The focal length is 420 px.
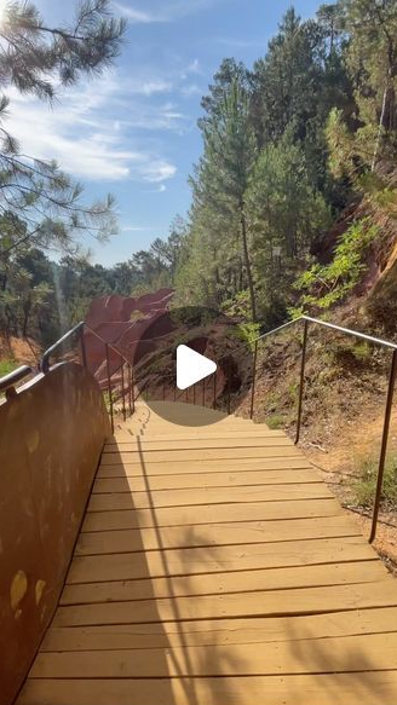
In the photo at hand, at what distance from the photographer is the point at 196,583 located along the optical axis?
5.36 feet

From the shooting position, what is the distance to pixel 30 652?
4.24 feet

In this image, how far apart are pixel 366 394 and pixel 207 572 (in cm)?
402

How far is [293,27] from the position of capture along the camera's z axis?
2660 cm

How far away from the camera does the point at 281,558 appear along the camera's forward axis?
5.79ft

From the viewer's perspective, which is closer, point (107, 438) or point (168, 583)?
point (168, 583)

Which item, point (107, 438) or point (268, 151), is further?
point (268, 151)

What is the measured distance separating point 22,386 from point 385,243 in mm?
8521

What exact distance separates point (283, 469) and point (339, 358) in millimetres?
3660

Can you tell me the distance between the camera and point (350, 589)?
5.20 ft

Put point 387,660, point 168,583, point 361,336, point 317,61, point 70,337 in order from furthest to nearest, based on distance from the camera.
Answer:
point 317,61 → point 70,337 → point 361,336 → point 168,583 → point 387,660

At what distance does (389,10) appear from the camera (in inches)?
478

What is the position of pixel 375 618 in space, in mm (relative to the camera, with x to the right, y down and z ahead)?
(613, 922, 1445)

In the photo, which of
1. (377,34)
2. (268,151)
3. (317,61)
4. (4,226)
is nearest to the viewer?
(4,226)

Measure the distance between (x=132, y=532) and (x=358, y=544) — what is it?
102cm

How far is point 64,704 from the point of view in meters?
1.16

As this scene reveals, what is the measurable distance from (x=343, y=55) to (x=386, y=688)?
3087 centimetres

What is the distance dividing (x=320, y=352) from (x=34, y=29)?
5.27m

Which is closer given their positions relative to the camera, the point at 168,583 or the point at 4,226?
the point at 168,583

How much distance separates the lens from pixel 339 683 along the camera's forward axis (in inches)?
47.2

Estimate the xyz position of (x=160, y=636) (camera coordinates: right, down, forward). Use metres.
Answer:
(-0.13, 0.95, 1.39)

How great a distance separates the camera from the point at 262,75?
27274 mm

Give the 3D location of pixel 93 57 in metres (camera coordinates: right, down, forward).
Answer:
(-1.22, -3.43, 5.04)
